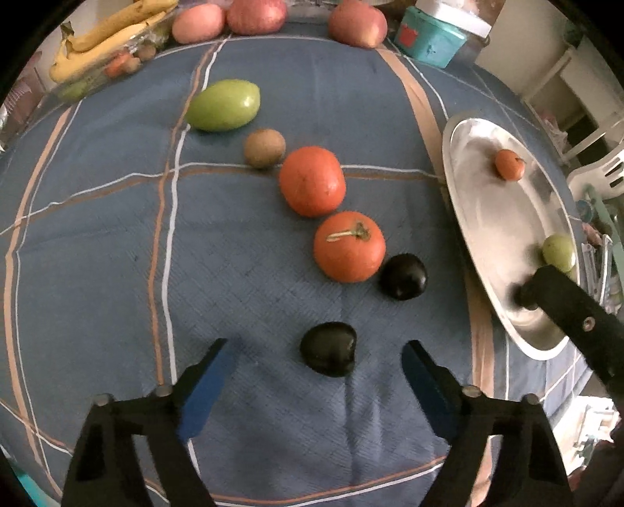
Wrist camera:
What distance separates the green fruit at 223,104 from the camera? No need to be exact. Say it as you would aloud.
twelve centimetres
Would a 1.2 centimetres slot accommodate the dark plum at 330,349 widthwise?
nope
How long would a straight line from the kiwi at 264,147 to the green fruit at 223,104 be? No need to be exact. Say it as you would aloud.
four centimetres
